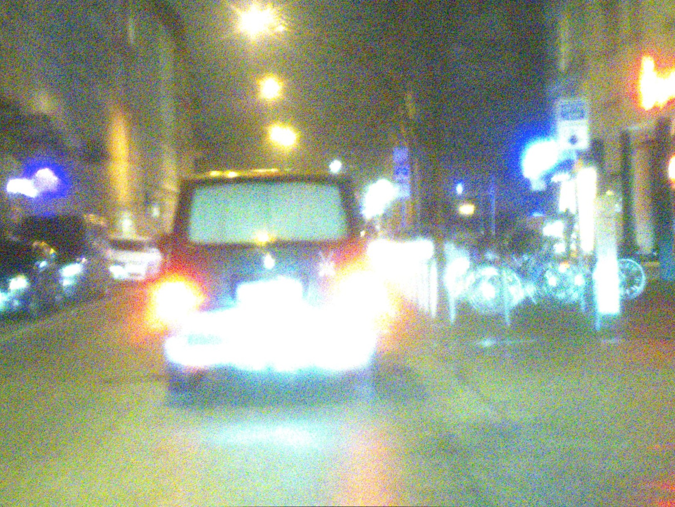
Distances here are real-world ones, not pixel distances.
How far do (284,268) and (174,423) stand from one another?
1.51 m

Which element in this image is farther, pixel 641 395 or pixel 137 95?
pixel 137 95

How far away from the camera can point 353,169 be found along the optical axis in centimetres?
1176

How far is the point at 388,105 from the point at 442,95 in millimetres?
1942

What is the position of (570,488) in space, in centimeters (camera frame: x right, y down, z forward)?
(132, 132, 820)

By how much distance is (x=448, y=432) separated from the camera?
10.3 metres

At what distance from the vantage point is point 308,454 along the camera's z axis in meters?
9.35

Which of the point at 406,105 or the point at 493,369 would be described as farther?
the point at 406,105

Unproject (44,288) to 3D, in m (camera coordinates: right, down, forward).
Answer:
(-5.11, 0.60, 25.26)

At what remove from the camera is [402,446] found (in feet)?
31.2

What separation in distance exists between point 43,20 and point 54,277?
26.4m

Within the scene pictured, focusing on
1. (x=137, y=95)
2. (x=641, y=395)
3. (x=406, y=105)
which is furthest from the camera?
(x=137, y=95)

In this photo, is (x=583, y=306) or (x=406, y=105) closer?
(x=583, y=306)

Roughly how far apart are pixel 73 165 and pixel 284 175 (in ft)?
145

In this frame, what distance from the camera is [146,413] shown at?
11.7 m

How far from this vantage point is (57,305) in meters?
25.1

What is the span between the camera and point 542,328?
1962cm

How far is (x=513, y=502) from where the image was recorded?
780 cm

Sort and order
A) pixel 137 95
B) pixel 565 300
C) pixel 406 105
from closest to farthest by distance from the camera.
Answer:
pixel 565 300 → pixel 406 105 → pixel 137 95

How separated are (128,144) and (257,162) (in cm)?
6253

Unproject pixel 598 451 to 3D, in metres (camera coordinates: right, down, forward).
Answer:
(1.68, 1.27, 9.31)

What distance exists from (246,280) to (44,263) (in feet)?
49.0

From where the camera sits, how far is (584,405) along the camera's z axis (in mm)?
11549
